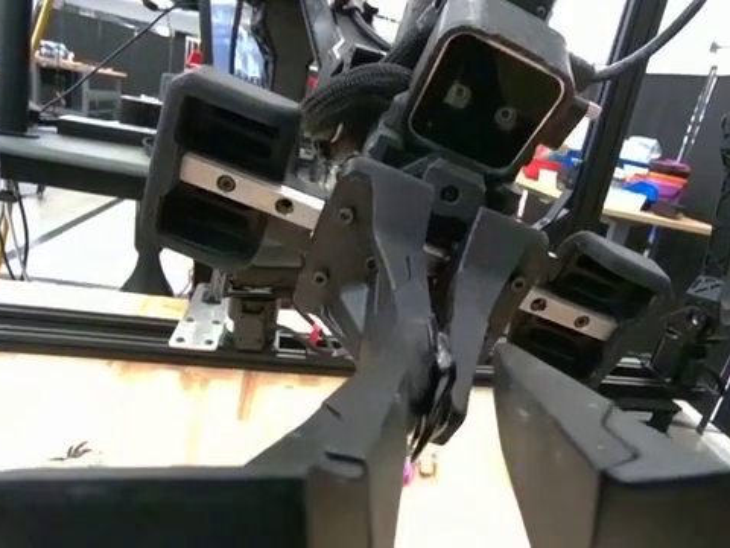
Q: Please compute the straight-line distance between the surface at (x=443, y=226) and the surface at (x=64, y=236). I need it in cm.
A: 361.8 centimetres.
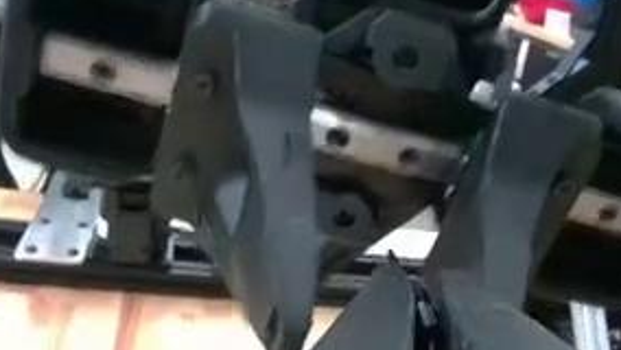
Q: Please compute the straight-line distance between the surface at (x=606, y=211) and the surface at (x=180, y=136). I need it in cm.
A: 11.8 centimetres.
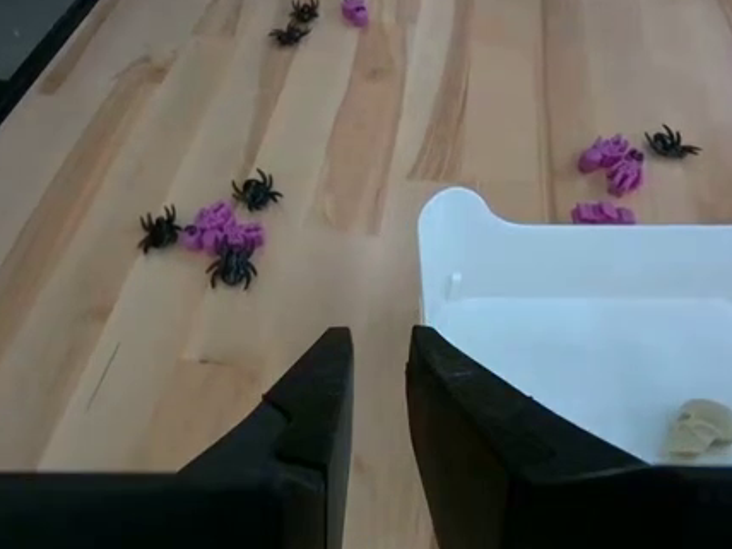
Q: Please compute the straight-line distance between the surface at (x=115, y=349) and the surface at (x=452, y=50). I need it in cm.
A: 31.9 centimetres.
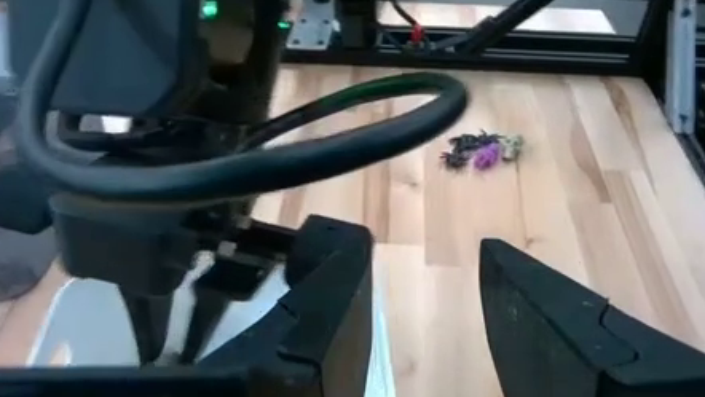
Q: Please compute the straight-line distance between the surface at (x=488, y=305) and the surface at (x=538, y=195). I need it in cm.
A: 41.0 centimetres.
